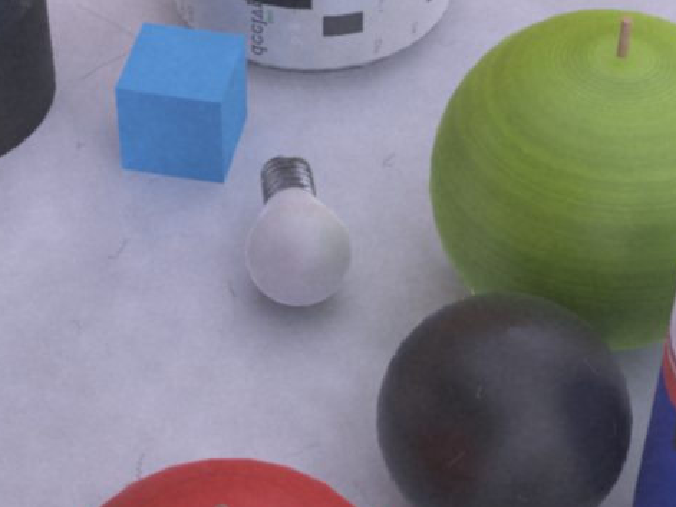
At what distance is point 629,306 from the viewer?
0.43 m

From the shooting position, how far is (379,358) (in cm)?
47.1

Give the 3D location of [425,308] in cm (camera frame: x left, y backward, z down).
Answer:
(-2.2, -48.3, 1.4)

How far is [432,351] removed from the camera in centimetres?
40.4

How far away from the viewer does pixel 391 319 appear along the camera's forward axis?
1.575ft

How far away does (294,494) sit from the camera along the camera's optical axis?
0.36 meters

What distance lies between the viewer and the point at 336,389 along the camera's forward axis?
0.46 m

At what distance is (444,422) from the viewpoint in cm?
39.6

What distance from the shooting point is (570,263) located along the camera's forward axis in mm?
426

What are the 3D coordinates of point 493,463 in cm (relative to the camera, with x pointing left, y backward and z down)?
(-3.2, -39.3, 4.4)

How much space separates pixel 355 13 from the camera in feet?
1.74

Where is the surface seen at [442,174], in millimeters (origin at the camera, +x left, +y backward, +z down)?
(-25, -447, -19)
